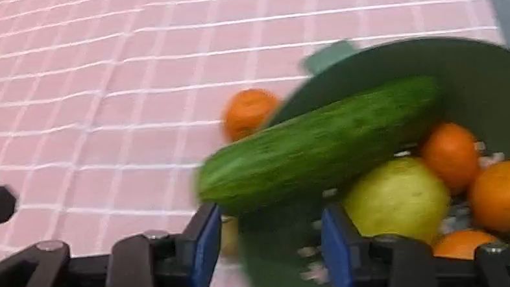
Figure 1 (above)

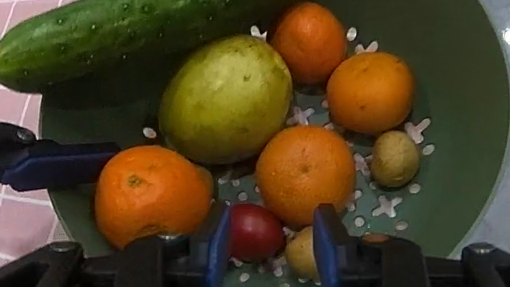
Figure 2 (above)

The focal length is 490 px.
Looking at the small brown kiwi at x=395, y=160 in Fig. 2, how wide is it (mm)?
Somewhere near 24 mm.
